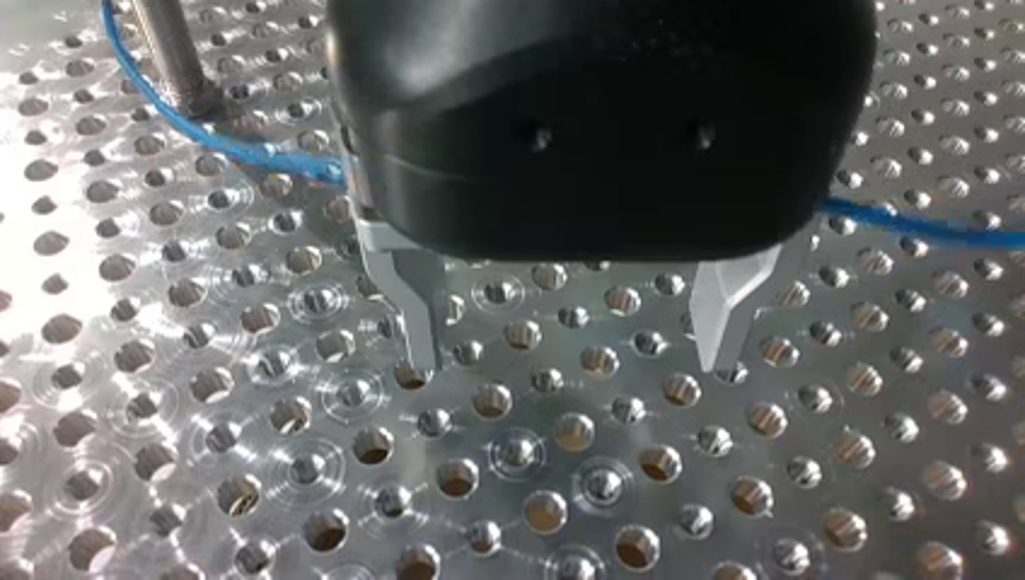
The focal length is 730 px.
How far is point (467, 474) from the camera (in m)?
0.160
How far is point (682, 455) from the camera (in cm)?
16.4
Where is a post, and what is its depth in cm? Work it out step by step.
Location: (170, 47)
Opposite edges: (157, 62), (195, 46)
Size in the image = √((195 − 157)² + (62 − 46)²) = 41 px
Real size ≈ 1.1 cm
Depth = focal length × real size ÷ size in the image = 730 × 1.1 ÷ 41 = 19.6 cm
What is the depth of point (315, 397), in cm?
16.7
